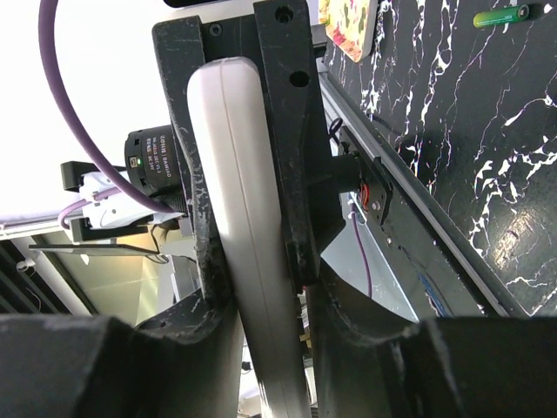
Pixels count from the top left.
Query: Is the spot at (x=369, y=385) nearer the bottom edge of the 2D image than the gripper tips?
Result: yes
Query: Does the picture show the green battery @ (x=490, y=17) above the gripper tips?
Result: yes
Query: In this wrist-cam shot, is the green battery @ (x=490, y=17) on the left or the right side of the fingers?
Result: right
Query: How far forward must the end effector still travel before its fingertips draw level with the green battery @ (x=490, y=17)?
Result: approx. 0.192 meters
